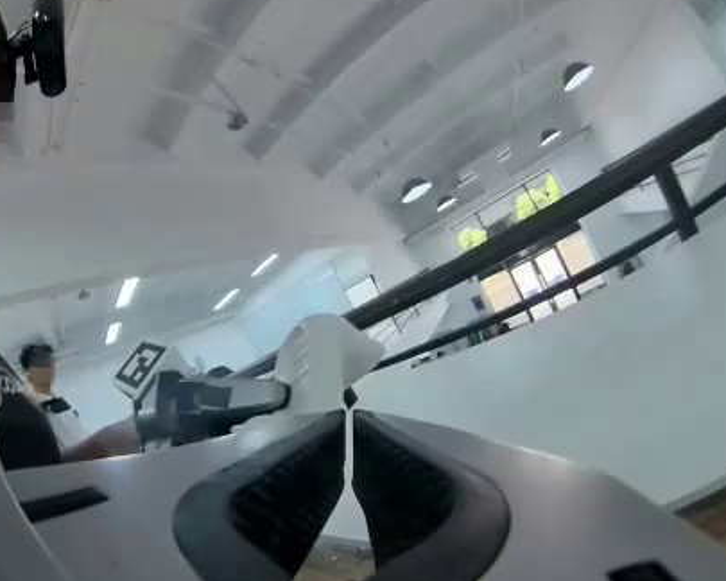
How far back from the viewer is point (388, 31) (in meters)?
2.52

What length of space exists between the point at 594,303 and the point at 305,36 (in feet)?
12.03

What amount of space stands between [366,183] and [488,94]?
10.690 feet

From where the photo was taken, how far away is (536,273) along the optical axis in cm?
647.8

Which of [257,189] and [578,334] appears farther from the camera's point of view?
[257,189]

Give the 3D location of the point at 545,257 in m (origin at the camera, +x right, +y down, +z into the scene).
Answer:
(4.958, -0.871, 6.549)

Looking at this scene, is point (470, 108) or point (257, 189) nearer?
point (257, 189)

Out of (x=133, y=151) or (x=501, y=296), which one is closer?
(x=133, y=151)

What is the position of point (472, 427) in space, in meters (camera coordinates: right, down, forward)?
(0.192, 0.241, 0.431)

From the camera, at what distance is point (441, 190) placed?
684.5 cm

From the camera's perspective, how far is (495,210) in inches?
262.46

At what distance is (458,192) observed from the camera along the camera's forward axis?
267.72 inches

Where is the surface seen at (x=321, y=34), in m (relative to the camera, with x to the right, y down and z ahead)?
(-0.460, -3.013, 2.432)

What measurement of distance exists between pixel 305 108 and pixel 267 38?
1177 mm

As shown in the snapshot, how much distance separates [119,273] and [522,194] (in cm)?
841.7

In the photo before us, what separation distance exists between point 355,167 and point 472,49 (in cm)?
309.8

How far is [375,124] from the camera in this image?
173.50 inches

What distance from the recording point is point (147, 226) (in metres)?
2.39

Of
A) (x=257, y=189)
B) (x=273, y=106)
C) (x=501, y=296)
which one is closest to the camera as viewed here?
(x=273, y=106)

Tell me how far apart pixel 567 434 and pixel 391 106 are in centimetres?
515.7

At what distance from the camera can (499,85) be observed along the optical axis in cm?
428.0

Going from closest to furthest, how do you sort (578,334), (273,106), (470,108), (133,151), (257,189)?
(578,334) → (133,151) → (273,106) → (257,189) → (470,108)

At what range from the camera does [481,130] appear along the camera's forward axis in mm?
5596
